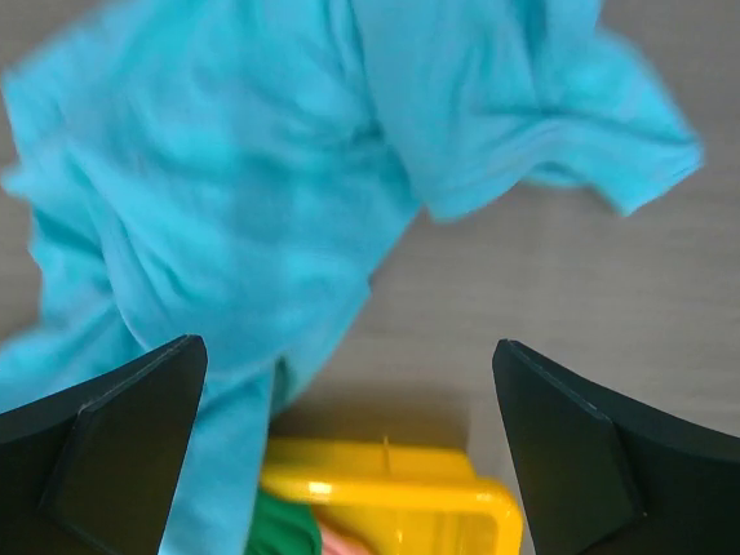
### Find the distance between the spot at [296, 434] and the camera. Reply in plain English.
Looks like 28.6 centimetres.

### Tell me how far into the scene the spot at [444, 494] sits, measured from the camera. Reply in plain English.
Its depth is about 22.3 centimetres.

### Now find how far the spot at [390, 528] is from the spot at [340, 120]. Reply in plain English.
Approximately 23.1 centimetres.

